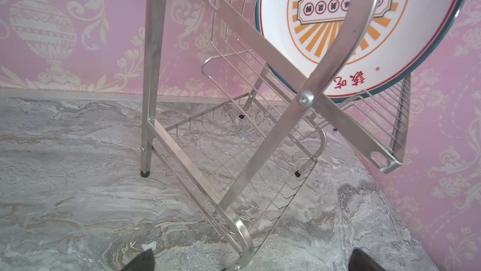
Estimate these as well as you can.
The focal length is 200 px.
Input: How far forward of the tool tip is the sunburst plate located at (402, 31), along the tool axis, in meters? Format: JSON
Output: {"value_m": 0.164}
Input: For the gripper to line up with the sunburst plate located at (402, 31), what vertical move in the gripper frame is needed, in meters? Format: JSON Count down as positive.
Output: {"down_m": -0.093}
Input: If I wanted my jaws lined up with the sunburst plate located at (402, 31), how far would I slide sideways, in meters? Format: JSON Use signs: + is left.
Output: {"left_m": -0.154}
